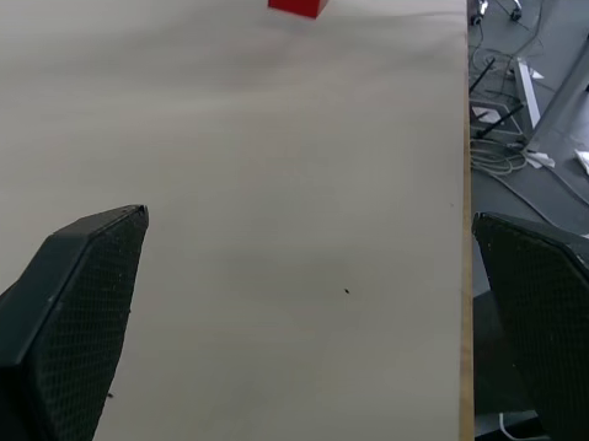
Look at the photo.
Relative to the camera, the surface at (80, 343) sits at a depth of 6.8 centimetres.
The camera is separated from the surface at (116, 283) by 8.3 centimetres.
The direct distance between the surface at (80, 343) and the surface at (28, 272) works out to 1.3 centimetres.
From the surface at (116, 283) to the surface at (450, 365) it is 14.0 centimetres.
